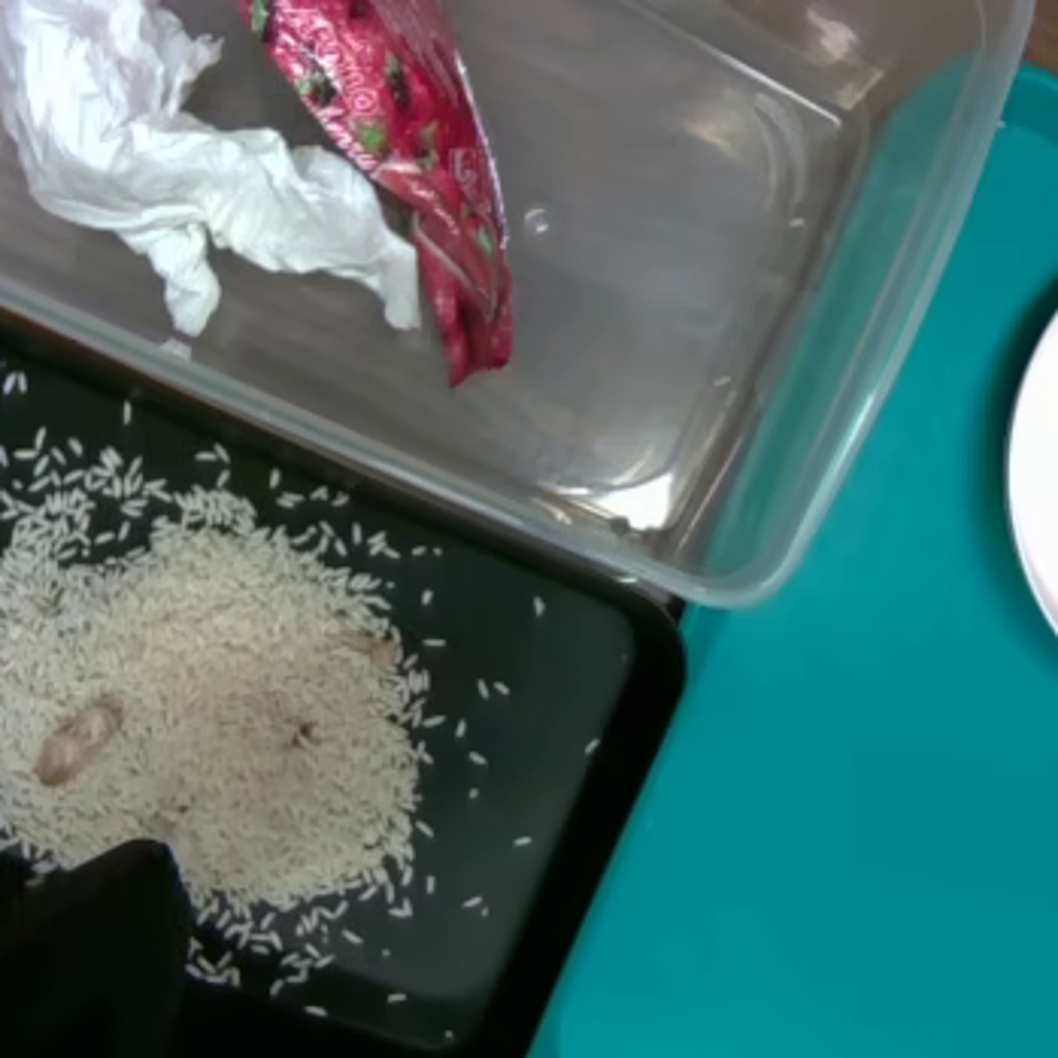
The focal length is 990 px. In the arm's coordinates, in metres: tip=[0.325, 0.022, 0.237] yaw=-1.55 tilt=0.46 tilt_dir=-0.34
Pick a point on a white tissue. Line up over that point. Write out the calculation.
White tissue: at (162, 180)
Going straight down, the gripper lands at: (538, 625)
Gap right in the image ≈ -0.106 m
Gap up in the image ≈ 0.129 m
Image right, in the arm's axes = (cos(yaw), sin(yaw)) = (cos(-1.55), sin(-1.55)) = (0.021, -1.000)
Image up, in the arm's axes = (-sin(yaw), cos(yaw)) = (1.000, 0.021)
Move = gap right × image right + gap up × image up = -0.106 × (0.021, -1.000) + 0.129 × (1.000, 0.021) = (0.127, 0.109) m
Target = tip + move = (0.325, 0.022) + (0.127, 0.109) = (0.452, 0.131) m
Distance to move = √(0.127² + 0.109²) = 0.167 m
Lined up before the move (within 0.02 m)? 0.167 ≥ 0.02, so no
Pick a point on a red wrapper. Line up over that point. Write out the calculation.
Red wrapper: at (365, 50)
Going straight down, the gripper lands at: (538, 625)
Gap right in the image ≈ -0.052 m
Gap up in the image ≈ 0.171 m
Image right, in the arm's axes = (cos(yaw), sin(yaw)) = (cos(-1.55), sin(-1.55)) = (0.021, -1.000)
Image up, in the arm's axes = (-sin(yaw), cos(yaw)) = (1.000, 0.021)
Move = gap right × image right + gap up × image up = -0.052 × (0.021, -1.000) + 0.171 × (1.000, 0.021) = (0.170, 0.056) m
Target = tip + move = (0.325, 0.022) + (0.170, 0.056) = (0.495, 0.078) m
Distance to move = √(0.170² + 0.056²) = 0.179 m
Lined up before the move (within 0.02 m)? 0.179 ≥ 0.02, so no
